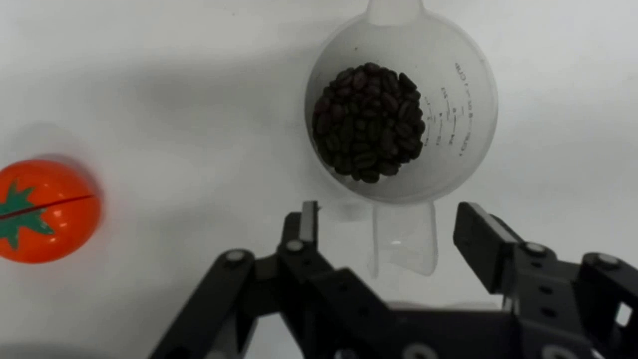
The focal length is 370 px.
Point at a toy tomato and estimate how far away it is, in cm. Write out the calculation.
Pixel: (55, 214)
Endpoints: (51, 160), (51, 261)
Span in the image = 261 − 160 = 101 px
Actual span ≈ 5.9 cm
Distance from the camera = focal length × actual span ÷ span in the image = 370 × 5.9 ÷ 101 = 21.6 cm
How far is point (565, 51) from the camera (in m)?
0.25
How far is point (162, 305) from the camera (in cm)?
24.9
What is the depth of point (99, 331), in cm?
24.9
